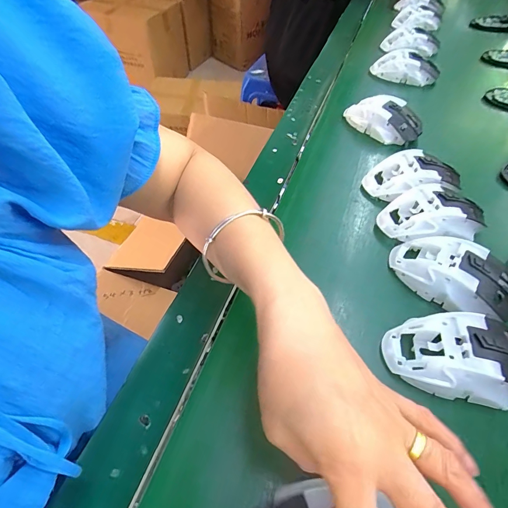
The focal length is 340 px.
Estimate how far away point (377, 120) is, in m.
0.48
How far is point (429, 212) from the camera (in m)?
0.35
